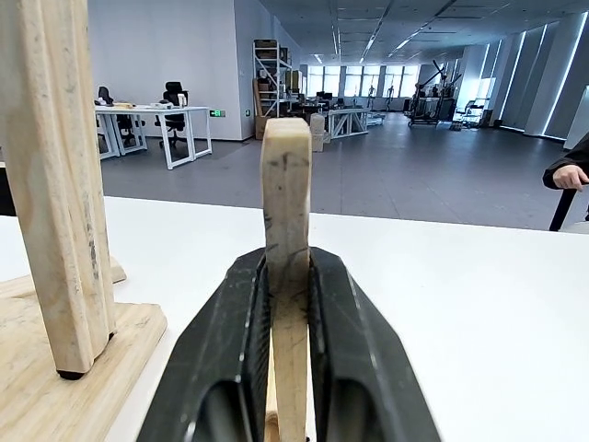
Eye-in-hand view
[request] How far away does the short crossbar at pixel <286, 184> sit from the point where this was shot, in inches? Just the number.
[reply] 2.9
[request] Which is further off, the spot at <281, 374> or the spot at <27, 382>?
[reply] spot at <27, 382>
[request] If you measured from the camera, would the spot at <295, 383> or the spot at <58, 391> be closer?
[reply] spot at <295, 383>
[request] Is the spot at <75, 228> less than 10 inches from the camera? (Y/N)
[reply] Y.
